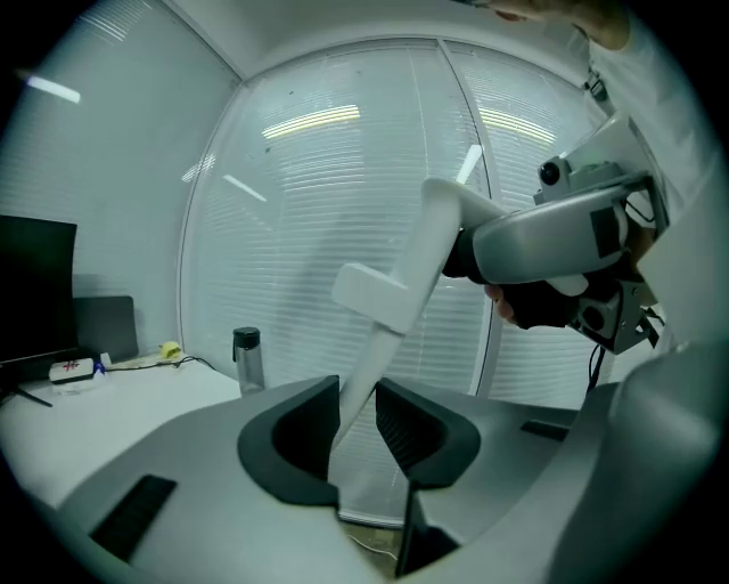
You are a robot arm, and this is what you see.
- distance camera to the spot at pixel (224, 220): 52 cm
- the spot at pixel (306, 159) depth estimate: 44 cm
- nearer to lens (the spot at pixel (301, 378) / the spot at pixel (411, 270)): the spot at pixel (411, 270)
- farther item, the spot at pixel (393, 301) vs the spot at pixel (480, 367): the spot at pixel (480, 367)
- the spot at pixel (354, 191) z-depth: 42 cm
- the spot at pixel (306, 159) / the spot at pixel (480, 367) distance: 78 cm
